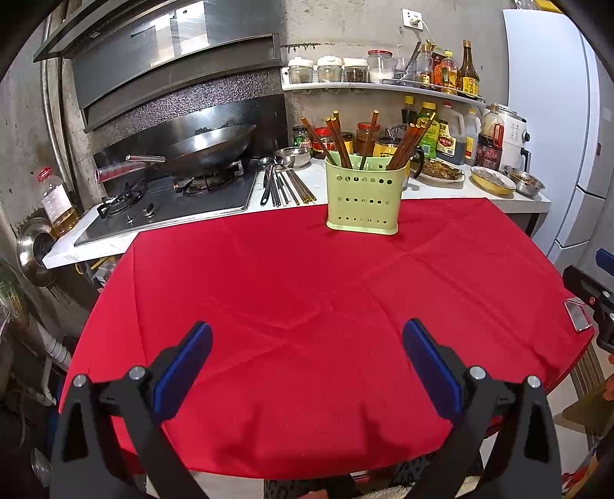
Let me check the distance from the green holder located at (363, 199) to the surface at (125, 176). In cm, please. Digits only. 104.9
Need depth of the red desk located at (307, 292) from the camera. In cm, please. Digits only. 33.8
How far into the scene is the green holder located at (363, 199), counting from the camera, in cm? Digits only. 40.8
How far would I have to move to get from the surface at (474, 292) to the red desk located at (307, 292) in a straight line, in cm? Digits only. 26.8
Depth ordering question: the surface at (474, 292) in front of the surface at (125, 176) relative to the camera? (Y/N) Y.
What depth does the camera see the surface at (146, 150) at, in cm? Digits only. 76.7
